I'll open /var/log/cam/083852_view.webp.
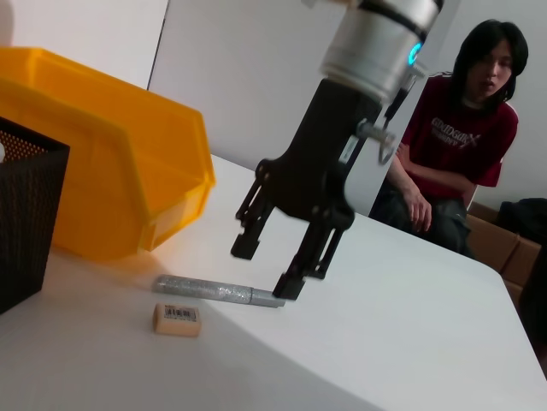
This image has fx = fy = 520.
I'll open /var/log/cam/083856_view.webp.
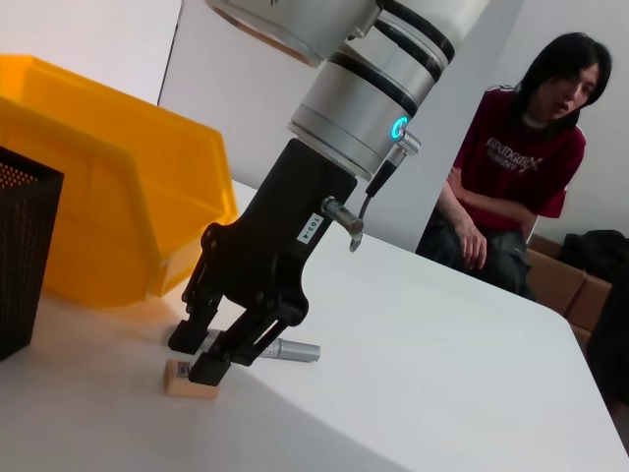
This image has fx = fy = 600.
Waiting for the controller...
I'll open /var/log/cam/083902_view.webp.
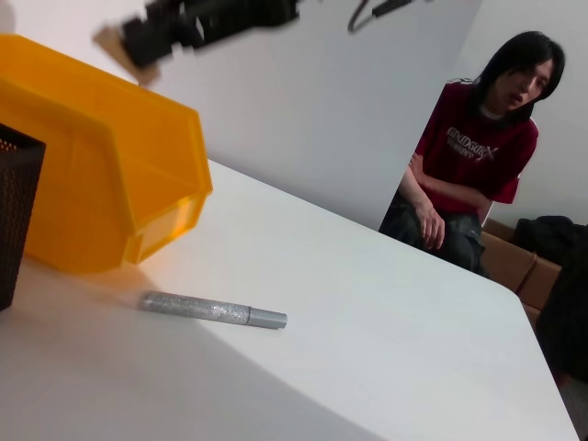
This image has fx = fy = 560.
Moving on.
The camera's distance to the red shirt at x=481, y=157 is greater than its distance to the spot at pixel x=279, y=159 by 96.8 centimetres.
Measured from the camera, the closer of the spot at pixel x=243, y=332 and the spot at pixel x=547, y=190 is the spot at pixel x=243, y=332.
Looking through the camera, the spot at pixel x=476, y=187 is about 185.6 centimetres away.
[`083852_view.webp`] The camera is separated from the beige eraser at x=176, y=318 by 37.1 centimetres.
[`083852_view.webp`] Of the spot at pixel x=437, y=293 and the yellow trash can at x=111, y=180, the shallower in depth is the yellow trash can at x=111, y=180.
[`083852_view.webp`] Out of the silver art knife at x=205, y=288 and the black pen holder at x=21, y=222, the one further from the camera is the silver art knife.
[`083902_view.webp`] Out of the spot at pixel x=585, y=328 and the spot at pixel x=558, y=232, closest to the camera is the spot at pixel x=585, y=328.
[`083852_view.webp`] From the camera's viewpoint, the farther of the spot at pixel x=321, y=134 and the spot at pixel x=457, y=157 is the spot at pixel x=457, y=157.
